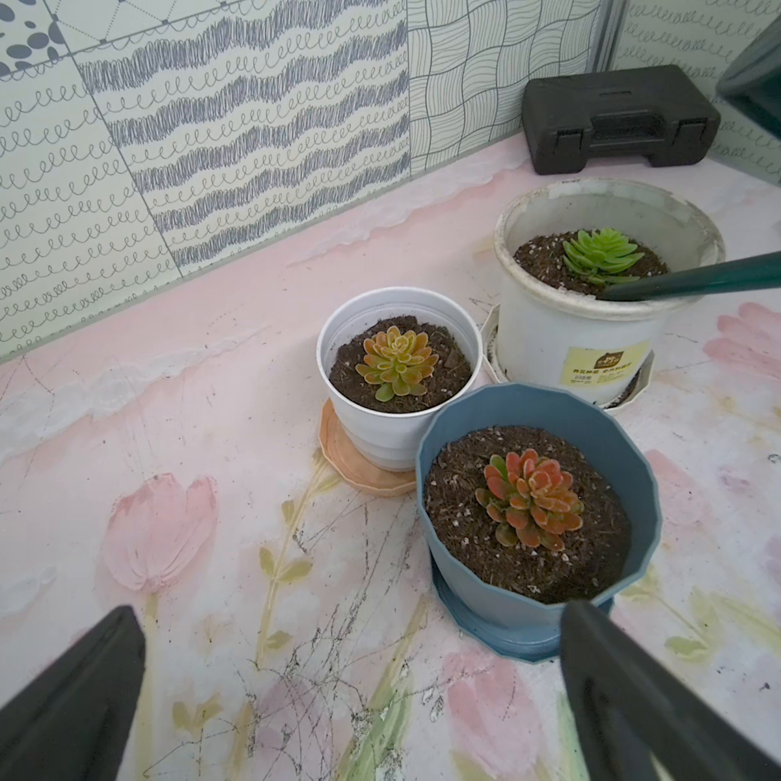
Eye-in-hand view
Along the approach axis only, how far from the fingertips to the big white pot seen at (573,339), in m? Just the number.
0.263

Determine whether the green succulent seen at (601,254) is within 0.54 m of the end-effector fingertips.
Yes

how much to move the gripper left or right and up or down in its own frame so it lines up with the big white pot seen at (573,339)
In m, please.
right by 0.177; down by 0.043

